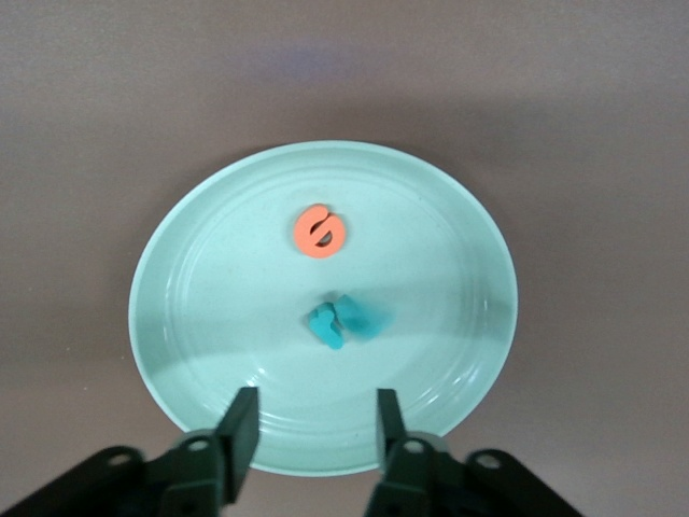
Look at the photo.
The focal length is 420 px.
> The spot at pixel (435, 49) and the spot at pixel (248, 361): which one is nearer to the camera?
spot at pixel (435, 49)
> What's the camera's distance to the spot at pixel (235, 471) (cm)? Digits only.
12.3
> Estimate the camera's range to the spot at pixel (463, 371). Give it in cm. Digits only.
24.4
